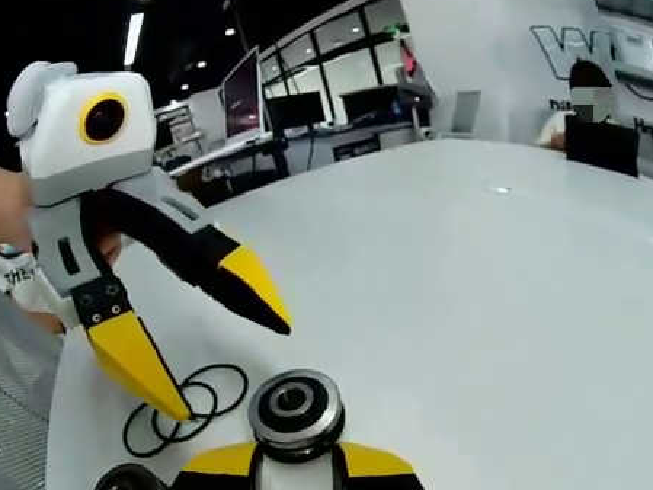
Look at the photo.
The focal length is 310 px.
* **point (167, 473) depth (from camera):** 10.3 centimeters
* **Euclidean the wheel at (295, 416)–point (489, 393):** 9.2 centimeters
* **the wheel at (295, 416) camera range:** 11.1 centimeters
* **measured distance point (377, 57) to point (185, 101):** 249.9 centimeters
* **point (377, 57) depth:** 264.3 centimeters
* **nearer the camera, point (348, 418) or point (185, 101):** point (348, 418)
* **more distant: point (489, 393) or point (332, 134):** point (332, 134)
